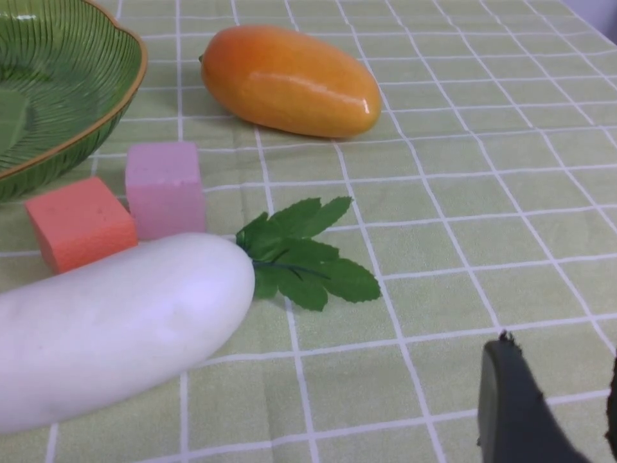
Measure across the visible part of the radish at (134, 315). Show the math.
Real span ≈ 5.3 cm
Opposite edges: (113, 255), (158, 383)
Span in the image = √((158 − 113)² + (383 − 255)²) = 136 px
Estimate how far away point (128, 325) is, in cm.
20.5
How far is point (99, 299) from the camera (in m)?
0.203
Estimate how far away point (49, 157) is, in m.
0.284
